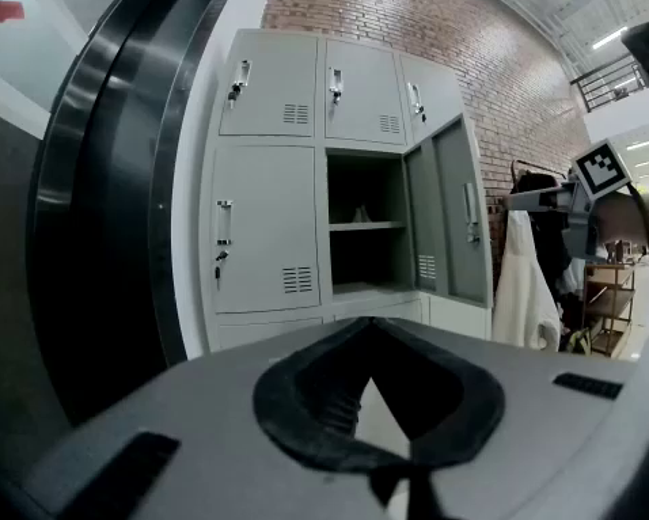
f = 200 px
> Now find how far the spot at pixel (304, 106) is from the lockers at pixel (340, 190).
About 34.0 cm
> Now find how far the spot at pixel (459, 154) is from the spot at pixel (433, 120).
About 33.7 cm
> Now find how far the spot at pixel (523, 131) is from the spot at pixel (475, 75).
About 72.6 cm
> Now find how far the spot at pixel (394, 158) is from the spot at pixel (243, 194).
About 44.4 cm
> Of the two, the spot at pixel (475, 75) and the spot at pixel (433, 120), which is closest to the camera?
The spot at pixel (433, 120)
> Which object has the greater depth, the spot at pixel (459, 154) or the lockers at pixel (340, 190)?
The lockers at pixel (340, 190)
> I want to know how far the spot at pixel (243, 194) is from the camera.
About 48.4 cm
